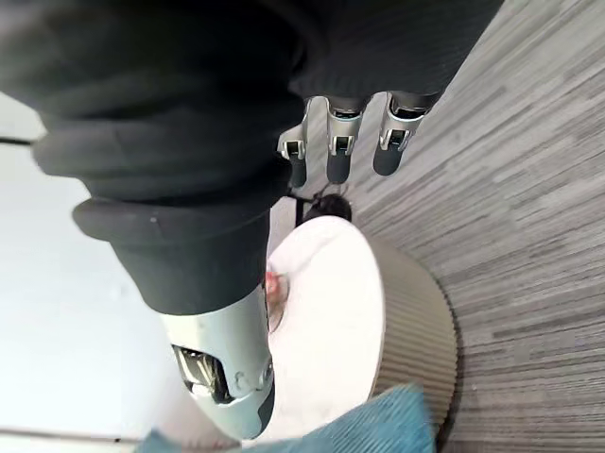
The spot at pixel (343, 385) sits 461 mm from the camera.
Of the spot at pixel (491, 342) and the spot at pixel (554, 370), the one nearer the lens is the spot at pixel (554, 370).
A straight line from the spot at pixel (554, 370) to the spot at pixel (343, 385) would be 372 mm long.
The spot at pixel (220, 276) has a depth from the camera of 66 mm.
The depth of the spot at pixel (198, 324) is 73 mm.
